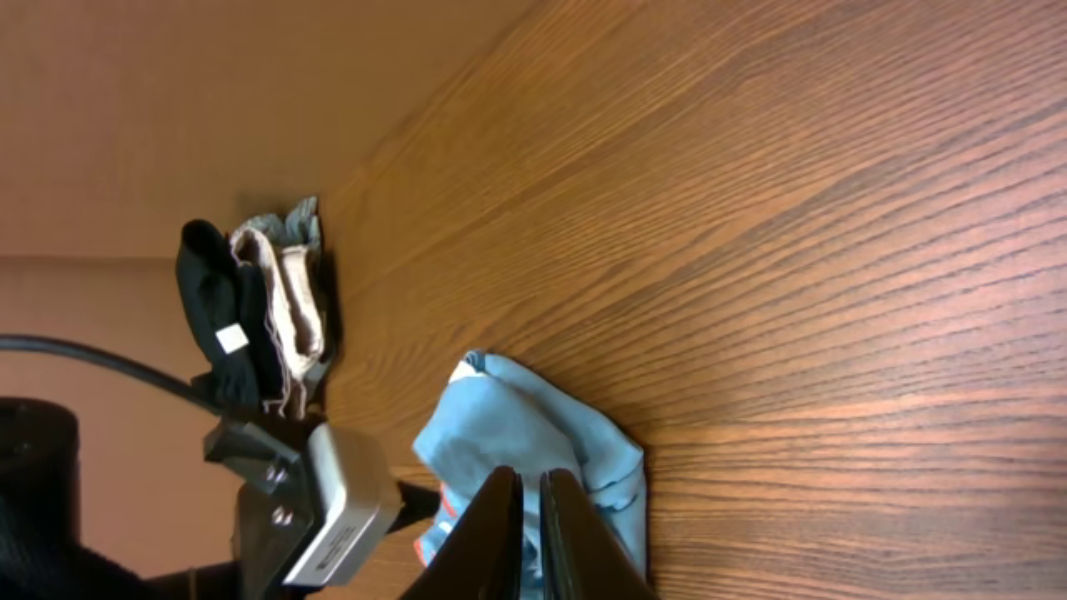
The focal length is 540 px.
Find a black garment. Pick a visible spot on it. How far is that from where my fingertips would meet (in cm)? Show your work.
Where the fingertips would meet: pixel (527, 496), depth ≈ 9.5 cm
Black garment: pixel (220, 285), depth ≈ 62.5 cm
Ahead = object depth − fingertip depth = 62.5 − 9.5 = 53.0 cm
Right of the fingertips ≈ -35.8 cm
Down from the fingertips ≈ -4.8 cm
Total distance = √(ahead² + right² + down²) = √(53.0² + (-35.8)² + (-4.8)²) = 64.1 cm
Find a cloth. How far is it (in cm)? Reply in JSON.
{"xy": [509, 422], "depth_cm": 35.2}
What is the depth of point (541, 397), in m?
0.41
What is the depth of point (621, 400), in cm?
38.3
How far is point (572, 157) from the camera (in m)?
0.43
